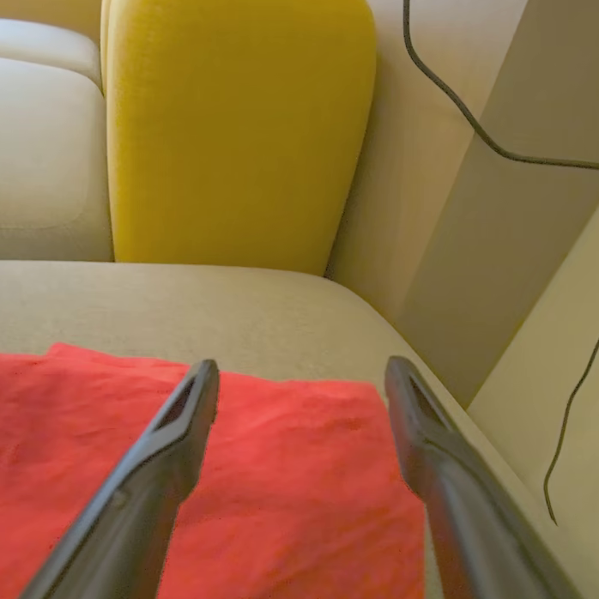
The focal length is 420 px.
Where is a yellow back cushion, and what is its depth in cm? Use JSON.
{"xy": [238, 120], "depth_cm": 47.5}
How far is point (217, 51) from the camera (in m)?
0.436
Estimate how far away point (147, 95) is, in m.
0.452
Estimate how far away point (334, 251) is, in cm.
64.4
